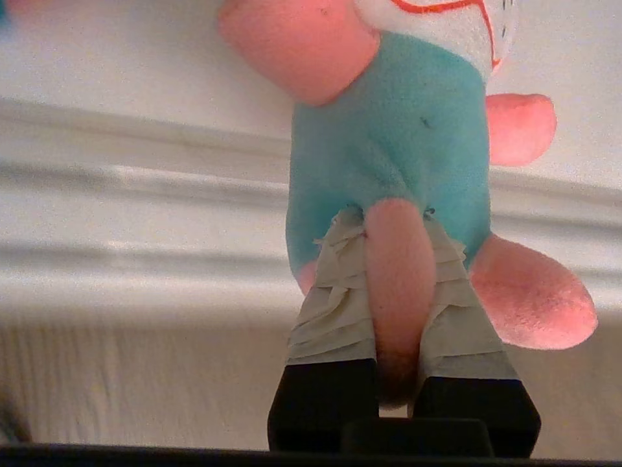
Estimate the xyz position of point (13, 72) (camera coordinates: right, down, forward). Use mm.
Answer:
(-151, -82, 227)

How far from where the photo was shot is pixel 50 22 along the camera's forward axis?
226 mm

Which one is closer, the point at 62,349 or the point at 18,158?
the point at 18,158

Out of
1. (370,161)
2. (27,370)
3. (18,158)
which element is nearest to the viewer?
(370,161)

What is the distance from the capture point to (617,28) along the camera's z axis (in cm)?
34.0

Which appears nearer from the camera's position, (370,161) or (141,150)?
(370,161)

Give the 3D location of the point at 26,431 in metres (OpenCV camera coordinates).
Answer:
(-0.201, 0.141, 0.312)

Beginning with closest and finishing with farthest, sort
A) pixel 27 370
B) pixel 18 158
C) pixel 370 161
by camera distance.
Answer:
pixel 370 161 → pixel 18 158 → pixel 27 370

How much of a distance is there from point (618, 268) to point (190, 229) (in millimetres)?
387

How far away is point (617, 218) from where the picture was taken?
1.215 feet

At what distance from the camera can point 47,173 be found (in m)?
0.240

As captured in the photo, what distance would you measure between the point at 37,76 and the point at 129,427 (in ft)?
0.828

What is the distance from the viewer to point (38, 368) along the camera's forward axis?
0.312 meters

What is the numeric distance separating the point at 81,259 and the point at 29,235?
0.028 m

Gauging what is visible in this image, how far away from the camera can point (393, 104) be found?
0.127 metres

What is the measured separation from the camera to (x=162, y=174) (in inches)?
10.06

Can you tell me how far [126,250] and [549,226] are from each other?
0.328 m

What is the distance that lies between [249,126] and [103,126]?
0.263ft

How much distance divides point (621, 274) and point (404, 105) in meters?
0.379

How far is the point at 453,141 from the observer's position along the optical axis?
13.4 cm

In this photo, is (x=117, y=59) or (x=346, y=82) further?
(x=117, y=59)

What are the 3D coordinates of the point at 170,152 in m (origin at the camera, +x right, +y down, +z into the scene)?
(-0.082, -0.047, 0.254)

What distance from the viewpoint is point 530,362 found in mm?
450
